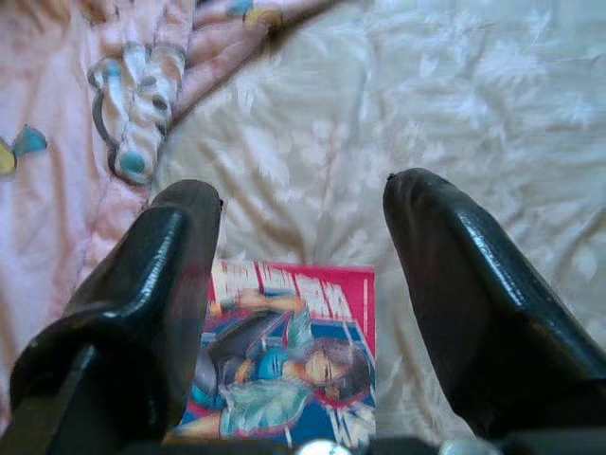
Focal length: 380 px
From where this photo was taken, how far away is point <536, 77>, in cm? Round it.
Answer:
Around 49 cm.
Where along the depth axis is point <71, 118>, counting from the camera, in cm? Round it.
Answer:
Maybe 43 cm.
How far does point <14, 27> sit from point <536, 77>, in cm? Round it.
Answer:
Roughly 78 cm.
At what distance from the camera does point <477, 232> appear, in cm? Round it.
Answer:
The depth is 6 cm.
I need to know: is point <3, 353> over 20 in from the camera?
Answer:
No.
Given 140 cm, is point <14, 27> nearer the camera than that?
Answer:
Yes.
